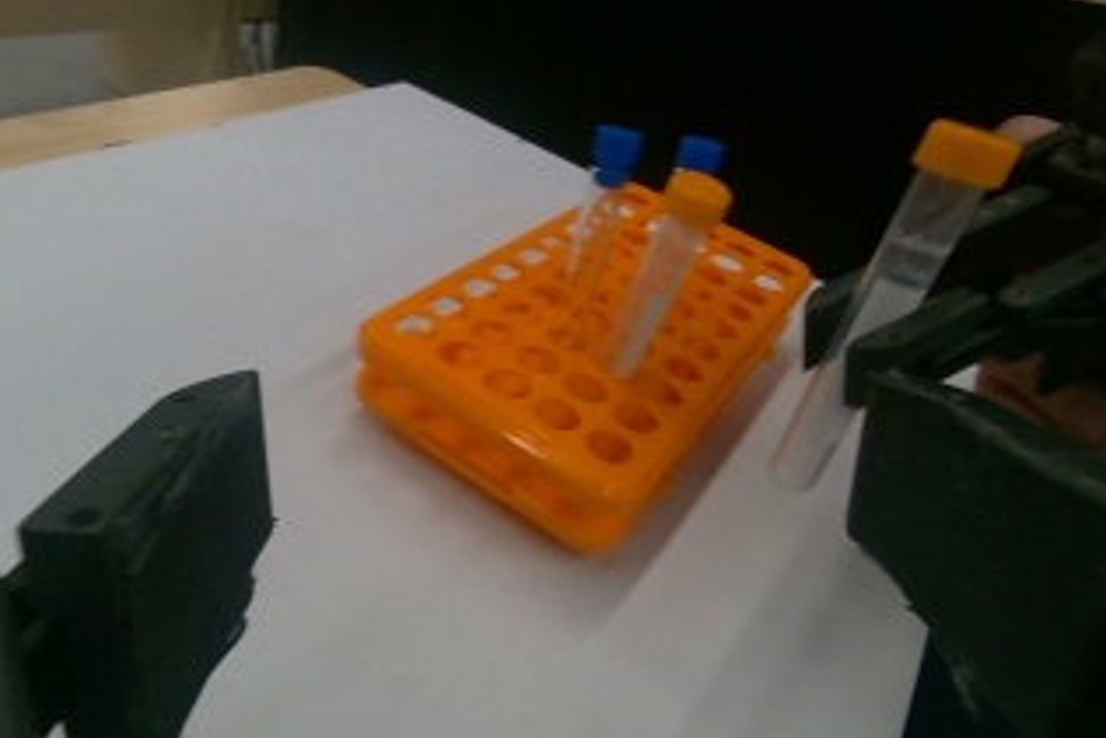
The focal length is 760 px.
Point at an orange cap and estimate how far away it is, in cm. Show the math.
Location: (964, 152)
Edge pixels: (957, 181), (975, 128)
Span in the image = √((975 - 957)² + (181 - 128)²) = 56 px
Physical span ≈ 1.3 cm
Distance = focal length · physical span / span in the image = 760 · 1.3 / 56 = 17.6 cm
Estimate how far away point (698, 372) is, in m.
0.32
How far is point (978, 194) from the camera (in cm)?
18.5
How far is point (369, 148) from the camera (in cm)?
52.9
